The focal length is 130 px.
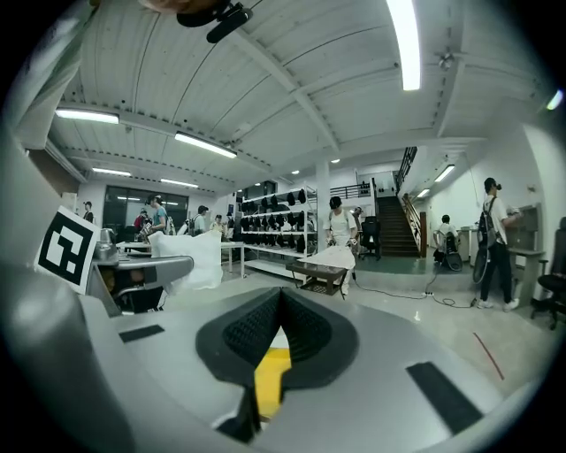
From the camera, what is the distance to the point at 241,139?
92.91 inches

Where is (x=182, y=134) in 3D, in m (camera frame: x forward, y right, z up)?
(1.534, -1.578, 1.377)

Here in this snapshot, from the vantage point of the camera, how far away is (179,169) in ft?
10.58

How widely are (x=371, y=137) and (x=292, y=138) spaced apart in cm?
157.2

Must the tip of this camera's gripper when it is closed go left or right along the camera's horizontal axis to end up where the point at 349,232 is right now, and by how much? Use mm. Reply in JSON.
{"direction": "right", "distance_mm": 1039}

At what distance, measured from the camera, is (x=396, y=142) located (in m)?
1.79

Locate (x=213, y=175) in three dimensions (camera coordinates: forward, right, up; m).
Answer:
(4.006, -2.367, 1.580)

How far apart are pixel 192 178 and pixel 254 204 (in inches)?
101.63

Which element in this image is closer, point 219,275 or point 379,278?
point 219,275

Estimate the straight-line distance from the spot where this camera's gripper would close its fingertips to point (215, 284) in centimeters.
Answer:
14.8

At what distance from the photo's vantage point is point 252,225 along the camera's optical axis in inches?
127.37

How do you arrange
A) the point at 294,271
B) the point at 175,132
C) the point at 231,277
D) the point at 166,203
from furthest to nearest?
the point at 166,203
the point at 231,277
the point at 175,132
the point at 294,271

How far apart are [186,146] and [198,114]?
109.3 centimetres

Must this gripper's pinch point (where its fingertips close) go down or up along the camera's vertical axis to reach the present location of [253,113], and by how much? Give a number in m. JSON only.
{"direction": "up", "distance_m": 1.772}

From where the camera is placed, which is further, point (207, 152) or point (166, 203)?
point (166, 203)

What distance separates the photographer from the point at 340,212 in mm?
2021

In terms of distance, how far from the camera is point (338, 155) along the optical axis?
8.216ft

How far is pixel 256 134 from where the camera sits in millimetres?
2260

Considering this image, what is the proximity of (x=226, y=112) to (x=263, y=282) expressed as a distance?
304.8 centimetres

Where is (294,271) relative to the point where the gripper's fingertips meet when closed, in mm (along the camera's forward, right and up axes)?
(1277, 107, -464)

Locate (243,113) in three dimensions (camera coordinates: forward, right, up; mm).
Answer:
(1705, -645, 1720)

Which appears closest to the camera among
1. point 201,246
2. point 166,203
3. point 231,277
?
point 201,246

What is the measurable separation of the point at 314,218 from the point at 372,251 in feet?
7.77

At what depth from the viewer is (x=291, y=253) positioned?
243.0 cm

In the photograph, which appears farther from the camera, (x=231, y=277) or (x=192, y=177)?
(x=192, y=177)

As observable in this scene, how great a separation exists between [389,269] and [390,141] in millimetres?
2441

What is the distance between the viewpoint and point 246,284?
7.706ft
